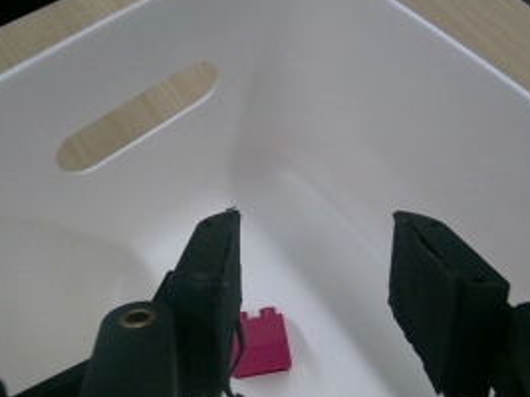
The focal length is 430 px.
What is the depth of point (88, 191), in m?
0.207
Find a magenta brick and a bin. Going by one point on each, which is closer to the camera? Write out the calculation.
Magenta brick: at (266, 342), depth ≈ 22.3 cm
Bin: at (8, 247), depth ≈ 17.6 cm
Comparison: 17.6 < 22.3
Closer: bin
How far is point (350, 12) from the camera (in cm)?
17.6
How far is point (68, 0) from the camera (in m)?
0.382
